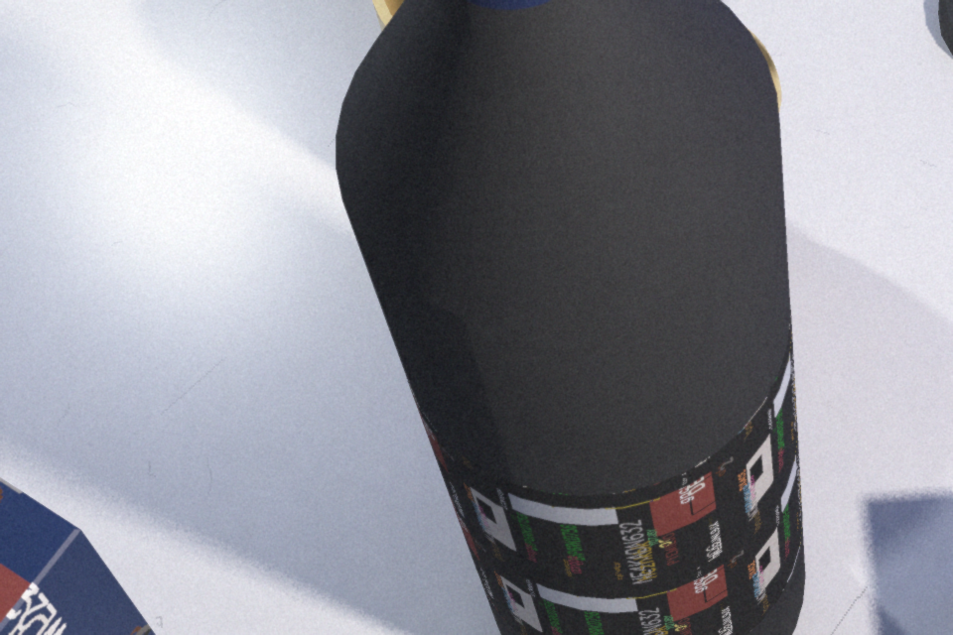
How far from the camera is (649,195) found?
450 millimetres

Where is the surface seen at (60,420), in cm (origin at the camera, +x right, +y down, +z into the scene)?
(-12.5, 3.1, 73.5)

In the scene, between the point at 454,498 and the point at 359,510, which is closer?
the point at 454,498

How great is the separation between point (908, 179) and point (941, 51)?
0.154 ft

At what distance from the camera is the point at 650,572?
0.57 metres

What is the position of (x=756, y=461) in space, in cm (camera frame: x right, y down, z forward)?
(6.3, 3.3, 55.3)

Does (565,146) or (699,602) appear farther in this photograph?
(699,602)

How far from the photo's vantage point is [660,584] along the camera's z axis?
578mm

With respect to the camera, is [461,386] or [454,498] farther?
[454,498]

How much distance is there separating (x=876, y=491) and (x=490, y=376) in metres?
0.23

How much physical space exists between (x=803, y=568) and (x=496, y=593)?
9.3 centimetres

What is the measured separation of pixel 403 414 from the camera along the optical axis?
0.72 m

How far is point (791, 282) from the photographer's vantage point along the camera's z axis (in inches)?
28.45

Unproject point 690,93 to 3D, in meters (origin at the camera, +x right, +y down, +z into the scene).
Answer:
(0.039, -0.041, 0.451)

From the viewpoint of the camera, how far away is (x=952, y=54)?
2.457 ft

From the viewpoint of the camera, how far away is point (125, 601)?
0.53 m

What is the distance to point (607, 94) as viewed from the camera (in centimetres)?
43.7

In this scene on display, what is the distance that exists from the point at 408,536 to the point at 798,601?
11.4 cm

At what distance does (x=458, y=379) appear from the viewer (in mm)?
496

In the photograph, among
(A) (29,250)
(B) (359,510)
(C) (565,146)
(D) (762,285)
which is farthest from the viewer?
(A) (29,250)

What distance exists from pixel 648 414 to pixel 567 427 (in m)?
0.02

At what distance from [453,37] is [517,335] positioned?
6.3 centimetres

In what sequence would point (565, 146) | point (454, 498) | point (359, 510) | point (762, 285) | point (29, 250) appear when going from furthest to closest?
point (29, 250), point (359, 510), point (454, 498), point (762, 285), point (565, 146)
